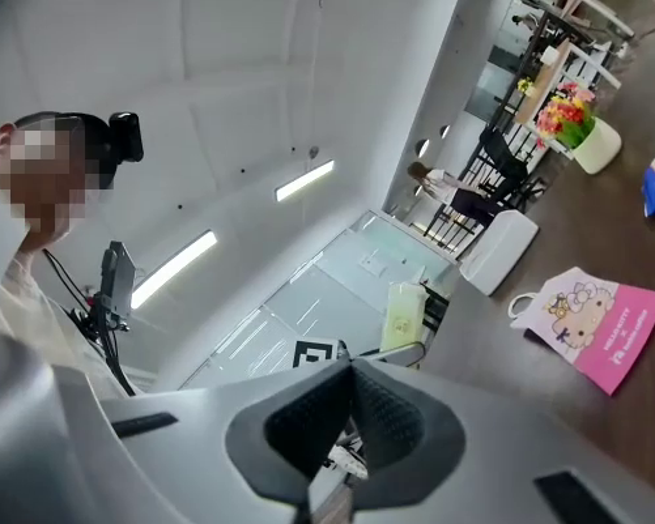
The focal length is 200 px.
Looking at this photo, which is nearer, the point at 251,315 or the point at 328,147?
the point at 251,315

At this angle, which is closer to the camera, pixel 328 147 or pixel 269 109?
pixel 269 109

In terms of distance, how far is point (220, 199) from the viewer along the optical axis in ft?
9.61

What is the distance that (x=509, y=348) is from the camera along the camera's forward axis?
0.30 metres

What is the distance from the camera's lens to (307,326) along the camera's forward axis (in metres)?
3.01

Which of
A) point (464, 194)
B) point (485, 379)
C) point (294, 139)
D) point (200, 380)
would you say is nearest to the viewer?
point (485, 379)

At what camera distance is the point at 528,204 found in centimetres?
181.5

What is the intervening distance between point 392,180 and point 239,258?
3581mm

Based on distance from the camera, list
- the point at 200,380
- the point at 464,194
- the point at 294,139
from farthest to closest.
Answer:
the point at 294,139 > the point at 200,380 > the point at 464,194

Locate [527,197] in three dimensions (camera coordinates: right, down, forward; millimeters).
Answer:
(2667, -889, 1812)

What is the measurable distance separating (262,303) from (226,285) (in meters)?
0.73

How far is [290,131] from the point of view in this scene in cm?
316.2

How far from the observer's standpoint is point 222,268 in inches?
134.10

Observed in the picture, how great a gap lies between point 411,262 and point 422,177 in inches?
86.36

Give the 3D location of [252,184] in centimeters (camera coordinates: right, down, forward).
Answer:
(-128.5, -130.5, 318.3)

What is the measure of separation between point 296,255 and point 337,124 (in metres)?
2.90

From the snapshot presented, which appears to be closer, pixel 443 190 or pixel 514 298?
pixel 514 298

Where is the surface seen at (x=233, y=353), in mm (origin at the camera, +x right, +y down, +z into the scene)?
(-1416, 1342, 2674)

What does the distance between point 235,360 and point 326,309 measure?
1.59 m

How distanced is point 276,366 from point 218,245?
7.240 feet

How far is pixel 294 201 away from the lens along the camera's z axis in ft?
13.35

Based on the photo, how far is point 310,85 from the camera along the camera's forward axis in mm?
2742

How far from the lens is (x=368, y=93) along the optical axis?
3.02m
